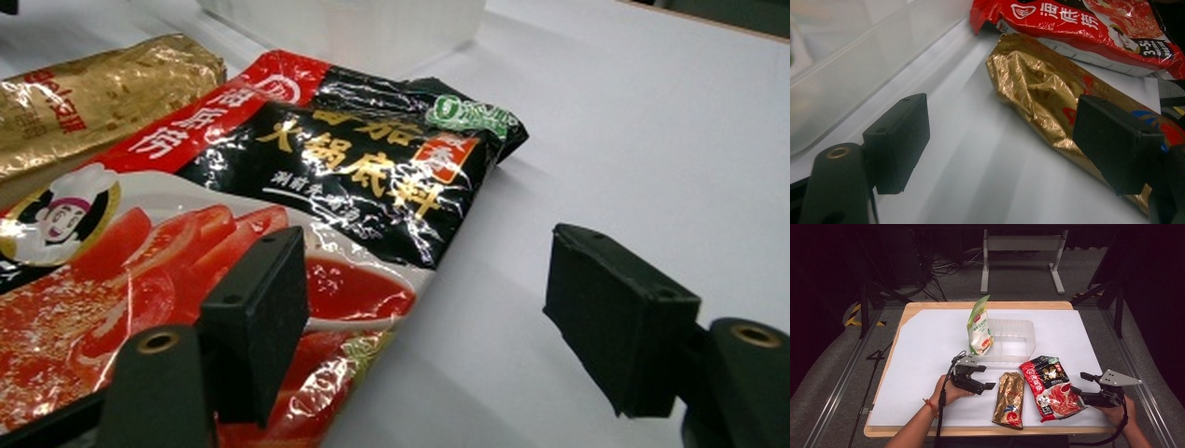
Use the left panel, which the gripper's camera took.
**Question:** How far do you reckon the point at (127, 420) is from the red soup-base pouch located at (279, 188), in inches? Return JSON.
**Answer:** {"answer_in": 4.0}

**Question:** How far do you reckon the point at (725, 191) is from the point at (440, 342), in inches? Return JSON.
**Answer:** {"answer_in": 6.6}

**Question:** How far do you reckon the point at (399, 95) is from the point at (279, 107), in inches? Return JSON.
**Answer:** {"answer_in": 2.2}

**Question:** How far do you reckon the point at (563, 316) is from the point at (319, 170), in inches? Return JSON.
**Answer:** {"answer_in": 3.7}

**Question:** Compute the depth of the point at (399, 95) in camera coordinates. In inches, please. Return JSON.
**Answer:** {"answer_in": 7.5}

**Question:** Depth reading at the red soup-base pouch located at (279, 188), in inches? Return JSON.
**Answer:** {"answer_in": 5.6}

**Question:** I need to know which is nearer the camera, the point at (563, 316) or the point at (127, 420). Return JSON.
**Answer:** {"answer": "point at (127, 420)"}

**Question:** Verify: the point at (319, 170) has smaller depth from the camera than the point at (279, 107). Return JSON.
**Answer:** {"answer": true}

